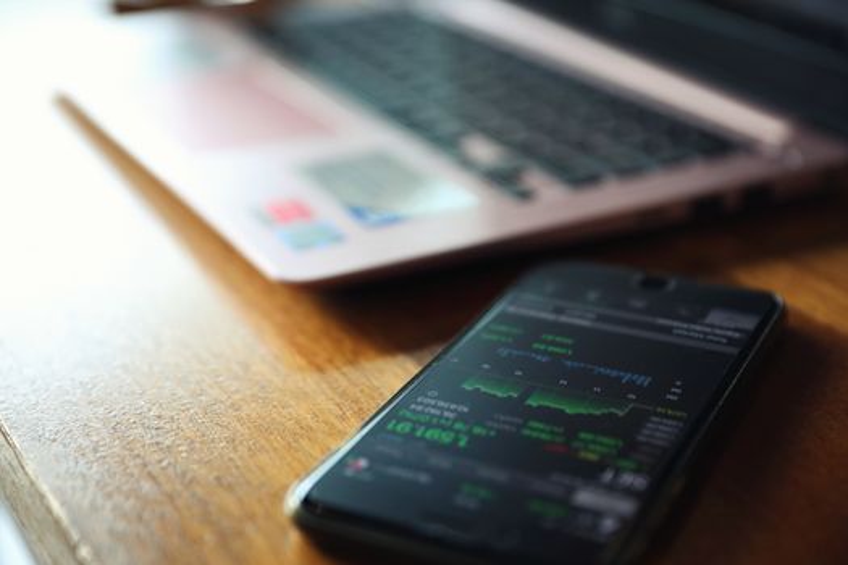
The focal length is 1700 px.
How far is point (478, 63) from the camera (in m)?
0.839
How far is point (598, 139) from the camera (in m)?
0.724
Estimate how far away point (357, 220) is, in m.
0.654
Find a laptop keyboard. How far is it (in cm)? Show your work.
Pixel: (490, 102)
Opposite edges: (257, 28), (735, 147)
Size in pixels = sqrt((735 - 257)^2 + (147 - 28)^2) = 493 px
Real size ≈ 22.5 cm
Depth = focal length * real size / size in pixels = 1700 * 22.5 / 493 = 77.6 cm
